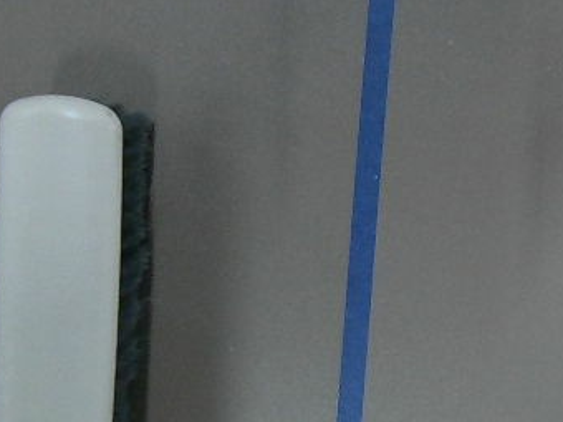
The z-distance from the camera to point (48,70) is 30.6 centimeters.
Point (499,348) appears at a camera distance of 29.6 centimeters.
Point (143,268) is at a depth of 30.3 centimeters.
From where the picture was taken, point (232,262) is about 30.3 centimeters away.
